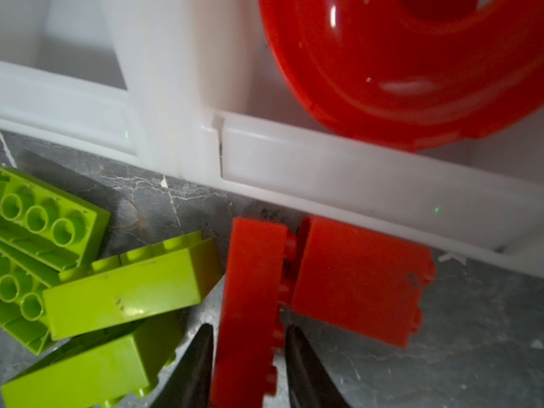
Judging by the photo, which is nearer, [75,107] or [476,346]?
[75,107]

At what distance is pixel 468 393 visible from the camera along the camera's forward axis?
107 millimetres

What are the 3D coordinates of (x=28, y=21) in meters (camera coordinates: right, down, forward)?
(-0.125, -0.088, 0.107)

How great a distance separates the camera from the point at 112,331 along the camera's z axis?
89mm

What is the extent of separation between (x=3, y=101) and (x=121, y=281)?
0.251ft

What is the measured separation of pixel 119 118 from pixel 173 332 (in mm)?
89

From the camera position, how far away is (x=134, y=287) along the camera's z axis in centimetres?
8.2

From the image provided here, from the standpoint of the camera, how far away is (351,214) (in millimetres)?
75

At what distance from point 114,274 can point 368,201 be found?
93 millimetres

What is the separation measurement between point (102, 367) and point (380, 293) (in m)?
0.10

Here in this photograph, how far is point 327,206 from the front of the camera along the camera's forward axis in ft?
0.25

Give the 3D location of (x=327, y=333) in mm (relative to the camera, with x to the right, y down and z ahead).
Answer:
(25, 57, 110)

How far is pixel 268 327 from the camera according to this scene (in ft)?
0.26

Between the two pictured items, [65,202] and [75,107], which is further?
[65,202]

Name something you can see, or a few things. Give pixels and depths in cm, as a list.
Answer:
- red brick (248,282): 7.9 cm

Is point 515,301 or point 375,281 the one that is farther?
point 515,301

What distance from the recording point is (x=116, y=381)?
3.23 inches

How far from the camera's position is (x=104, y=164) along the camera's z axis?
0.374ft
